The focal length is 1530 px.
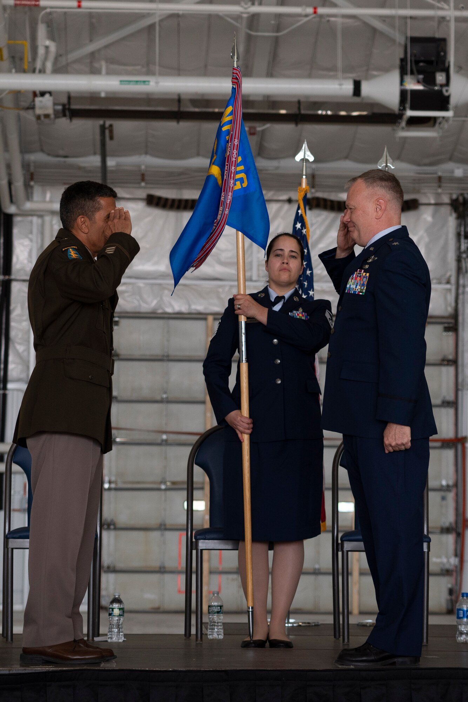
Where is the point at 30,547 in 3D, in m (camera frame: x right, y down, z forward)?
(-0.70, 0.68, 5.27)

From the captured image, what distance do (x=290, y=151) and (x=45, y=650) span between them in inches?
527

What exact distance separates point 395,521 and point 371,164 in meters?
13.4

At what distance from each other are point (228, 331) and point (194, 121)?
8.54 meters

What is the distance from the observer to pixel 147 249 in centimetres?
1787

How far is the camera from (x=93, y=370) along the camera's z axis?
5488mm

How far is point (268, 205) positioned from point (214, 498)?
11016 millimetres

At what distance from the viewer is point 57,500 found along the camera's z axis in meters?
5.24

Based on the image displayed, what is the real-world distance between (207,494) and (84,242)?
11.5 metres

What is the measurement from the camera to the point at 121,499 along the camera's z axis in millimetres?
17297

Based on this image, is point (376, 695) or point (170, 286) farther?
point (170, 286)

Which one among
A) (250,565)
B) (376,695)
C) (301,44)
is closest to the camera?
(376,695)

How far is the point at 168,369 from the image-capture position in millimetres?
17875

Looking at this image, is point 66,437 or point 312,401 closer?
point 66,437

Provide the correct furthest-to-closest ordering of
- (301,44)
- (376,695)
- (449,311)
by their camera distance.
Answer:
(449,311)
(301,44)
(376,695)

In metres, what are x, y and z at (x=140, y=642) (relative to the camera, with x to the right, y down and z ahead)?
(-0.40, 1.24, 6.53)

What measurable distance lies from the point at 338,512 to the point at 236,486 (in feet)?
2.67

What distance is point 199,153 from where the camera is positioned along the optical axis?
18.0m

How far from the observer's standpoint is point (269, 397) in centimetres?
674

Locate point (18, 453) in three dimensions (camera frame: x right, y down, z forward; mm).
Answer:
(-1086, 518, 7715)

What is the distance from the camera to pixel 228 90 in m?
12.0

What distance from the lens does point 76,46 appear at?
49.7ft
